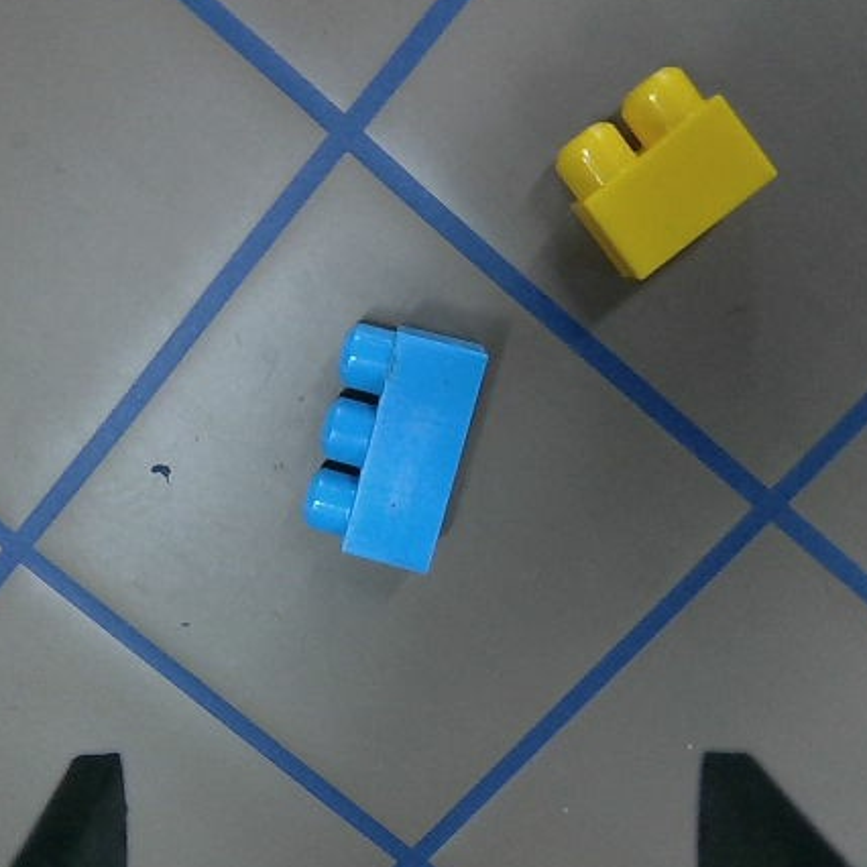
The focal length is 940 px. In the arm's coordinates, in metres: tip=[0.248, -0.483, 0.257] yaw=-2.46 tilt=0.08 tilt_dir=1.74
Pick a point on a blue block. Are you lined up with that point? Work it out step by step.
Blue block: at (401, 436)
Going straight down, the gripper lands at: (401, 467)
Error right in the image ≈ 0.001 m
Error up in the image ≈ 0.012 m
Image right, in the arm's axes = (cos(yaw), sin(yaw)) = (cos(-2.46), sin(-2.46)) = (-0.777, -0.630)
Image up, in the arm's axes = (-sin(yaw), cos(yaw)) = (0.630, -0.777)
Move = error right × image right + error up × image up = 0.001 × (-0.777, -0.630) + 0.012 × (0.630, -0.777) = (0.007, -0.010) m
New position = tip + move = (0.248, -0.483) + (0.007, -0.010) = (0.255, -0.493) m
Distance to move = √(0.007² + (-0.010)²) = 0.012 m
Lined up (within 0.02 m)? 0.012 < 0.02, so yes
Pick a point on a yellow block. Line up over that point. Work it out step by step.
Yellow block: at (646, 202)
Going straight down, the gripper lands at: (401, 467)
Error right in the image ≈ 0.093 m
Error up in the image ≈ 0.102 m
Image right, in the arm's axes = (cos(yaw), sin(yaw)) = (cos(-2.46), sin(-2.46)) = (-0.777, -0.630)
Image up, in the arm's axes = (-sin(yaw), cos(yaw)) = (0.630, -0.777)
Move = error right × image right + error up × image up = 0.093 × (-0.777, -0.630) + 0.102 × (0.630, -0.777) = (-0.008, -0.138) m
New position = tip + move = (0.248, -0.483) + (-0.008, -0.138) = (0.240, -0.621) m
Distance to move = √((-0.008)² + (-0.138)²) = 0.138 m
Lined up already (within 0.02 m)? 0.138 ≥ 0.02, so no
